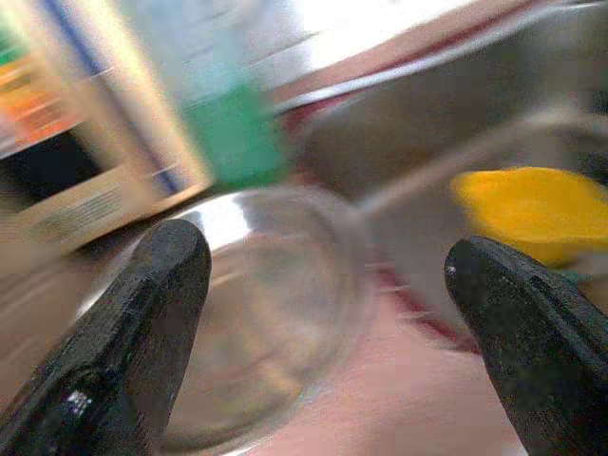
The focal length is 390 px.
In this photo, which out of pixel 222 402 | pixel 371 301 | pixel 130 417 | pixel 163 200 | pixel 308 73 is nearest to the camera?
pixel 130 417

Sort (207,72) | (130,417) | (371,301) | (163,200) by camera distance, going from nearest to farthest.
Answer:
(130,417) < (371,301) < (207,72) < (163,200)

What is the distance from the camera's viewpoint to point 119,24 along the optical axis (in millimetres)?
213

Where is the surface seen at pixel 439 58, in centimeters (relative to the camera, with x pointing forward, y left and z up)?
(40.4, -14.3, 18.4)

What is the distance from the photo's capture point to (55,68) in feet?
0.69

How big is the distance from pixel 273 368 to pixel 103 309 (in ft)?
0.45

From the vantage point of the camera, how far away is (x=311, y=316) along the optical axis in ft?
0.68

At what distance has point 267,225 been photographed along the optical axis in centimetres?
24.4

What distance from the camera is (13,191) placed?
0.23 metres

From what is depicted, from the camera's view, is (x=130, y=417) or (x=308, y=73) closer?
(x=130, y=417)

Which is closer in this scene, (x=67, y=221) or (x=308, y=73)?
(x=67, y=221)

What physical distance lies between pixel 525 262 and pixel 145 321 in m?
0.08

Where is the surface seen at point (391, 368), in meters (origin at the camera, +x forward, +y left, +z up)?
(0.176, -0.040, -0.064)

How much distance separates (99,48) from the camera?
213 mm

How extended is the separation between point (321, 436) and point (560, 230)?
0.981 feet

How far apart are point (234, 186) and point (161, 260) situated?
0.22m

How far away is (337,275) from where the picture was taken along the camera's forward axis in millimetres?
220

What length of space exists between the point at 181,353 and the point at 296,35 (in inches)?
16.82

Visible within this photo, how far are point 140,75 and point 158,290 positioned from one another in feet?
0.68

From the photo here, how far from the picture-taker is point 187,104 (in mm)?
246

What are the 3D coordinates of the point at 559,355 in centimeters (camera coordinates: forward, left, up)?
(6.4, -4.3, -2.1)

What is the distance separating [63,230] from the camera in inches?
10.24
